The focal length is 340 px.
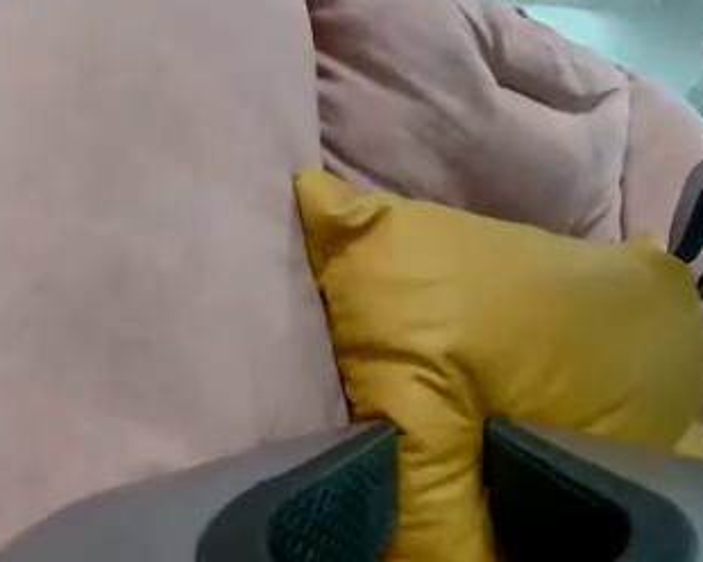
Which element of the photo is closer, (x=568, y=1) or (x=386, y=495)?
(x=386, y=495)

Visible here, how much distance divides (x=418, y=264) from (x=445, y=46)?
0.488 feet

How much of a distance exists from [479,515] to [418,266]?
0.271 ft

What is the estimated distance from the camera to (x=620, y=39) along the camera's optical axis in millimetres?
2625

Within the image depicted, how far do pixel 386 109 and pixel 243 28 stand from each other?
0.092 metres

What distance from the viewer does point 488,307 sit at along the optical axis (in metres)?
0.101

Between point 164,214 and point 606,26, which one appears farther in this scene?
point 606,26

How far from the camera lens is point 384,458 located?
0.296 ft

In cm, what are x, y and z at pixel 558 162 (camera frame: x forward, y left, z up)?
(22.6, -15.9, 9.5)

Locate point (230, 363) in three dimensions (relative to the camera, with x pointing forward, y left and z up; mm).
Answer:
(85, 30, -20)

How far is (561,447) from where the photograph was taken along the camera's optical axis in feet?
0.224

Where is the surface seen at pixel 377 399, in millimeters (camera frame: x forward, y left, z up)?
(103, -7, -36)

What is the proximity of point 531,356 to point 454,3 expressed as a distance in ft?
0.679

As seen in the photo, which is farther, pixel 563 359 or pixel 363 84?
pixel 363 84

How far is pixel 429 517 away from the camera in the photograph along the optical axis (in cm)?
9.4

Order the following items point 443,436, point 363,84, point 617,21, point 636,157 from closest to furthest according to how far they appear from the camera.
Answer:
point 443,436 → point 363,84 → point 636,157 → point 617,21

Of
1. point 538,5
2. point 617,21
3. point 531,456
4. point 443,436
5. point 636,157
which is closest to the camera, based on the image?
point 531,456

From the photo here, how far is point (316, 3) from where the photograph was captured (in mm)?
159

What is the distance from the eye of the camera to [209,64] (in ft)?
0.306

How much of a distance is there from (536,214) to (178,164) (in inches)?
9.88

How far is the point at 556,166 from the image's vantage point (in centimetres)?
22.6

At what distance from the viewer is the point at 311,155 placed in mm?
139

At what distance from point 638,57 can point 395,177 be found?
15.137ft
